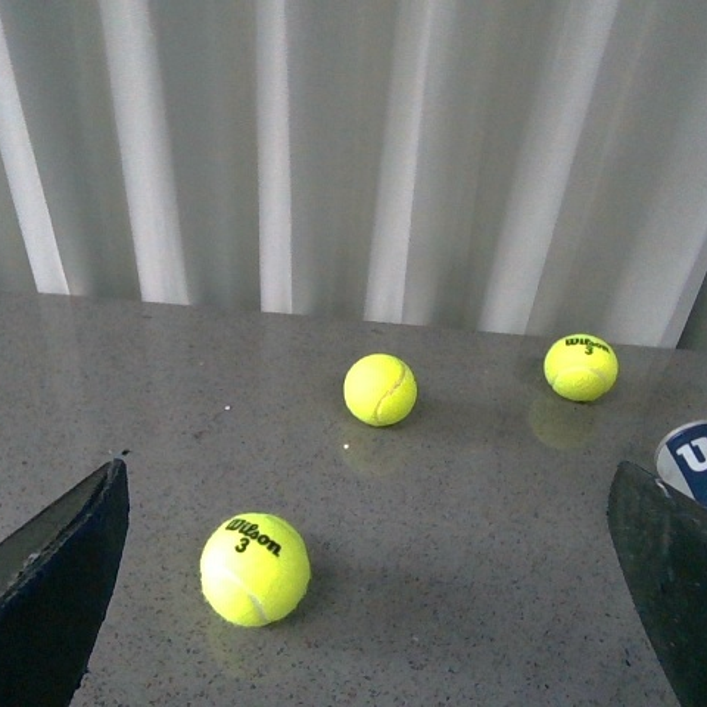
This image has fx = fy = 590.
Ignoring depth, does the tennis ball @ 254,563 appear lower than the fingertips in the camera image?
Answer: yes
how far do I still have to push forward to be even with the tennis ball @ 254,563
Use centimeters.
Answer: 16.5 centimeters
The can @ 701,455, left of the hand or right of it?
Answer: right
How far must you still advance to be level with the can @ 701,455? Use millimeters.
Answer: 199 millimeters
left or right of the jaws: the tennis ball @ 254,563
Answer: left
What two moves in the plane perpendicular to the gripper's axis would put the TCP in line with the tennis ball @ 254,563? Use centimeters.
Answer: left 4.2 centimeters, then down 20.8 centimeters
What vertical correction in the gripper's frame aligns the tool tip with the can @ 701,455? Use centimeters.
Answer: down 15.5 centimeters
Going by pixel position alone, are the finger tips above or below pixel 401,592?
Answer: above
